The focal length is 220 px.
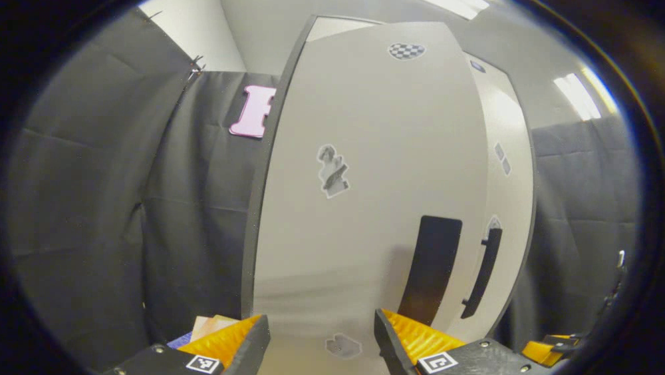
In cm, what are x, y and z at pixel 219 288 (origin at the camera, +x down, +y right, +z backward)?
(49.9, -50.2, -74.1)

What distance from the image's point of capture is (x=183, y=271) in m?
0.706

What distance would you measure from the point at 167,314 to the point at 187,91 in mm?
1367

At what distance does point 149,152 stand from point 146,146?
0.127ft

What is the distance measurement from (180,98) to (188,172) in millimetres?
541

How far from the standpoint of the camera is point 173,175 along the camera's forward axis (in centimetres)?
78.5

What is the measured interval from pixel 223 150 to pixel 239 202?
289mm

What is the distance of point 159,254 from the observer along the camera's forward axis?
2.238 ft

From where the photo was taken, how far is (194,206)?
79.1 centimetres

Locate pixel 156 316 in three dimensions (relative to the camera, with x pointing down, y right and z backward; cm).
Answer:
(70.3, -87.6, -57.8)

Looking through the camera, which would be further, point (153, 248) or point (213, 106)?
point (213, 106)

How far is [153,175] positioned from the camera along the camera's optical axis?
748 mm

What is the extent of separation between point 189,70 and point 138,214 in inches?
39.18

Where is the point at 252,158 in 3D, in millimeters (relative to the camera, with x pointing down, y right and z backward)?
(-155, -363, -915)

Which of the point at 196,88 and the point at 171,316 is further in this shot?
the point at 196,88

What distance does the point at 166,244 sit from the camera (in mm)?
705

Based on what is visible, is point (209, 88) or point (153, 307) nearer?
point (153, 307)

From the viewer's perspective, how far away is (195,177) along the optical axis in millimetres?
820

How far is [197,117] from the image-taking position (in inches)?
34.62

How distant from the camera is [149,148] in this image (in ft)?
2.317

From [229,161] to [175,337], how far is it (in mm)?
1089
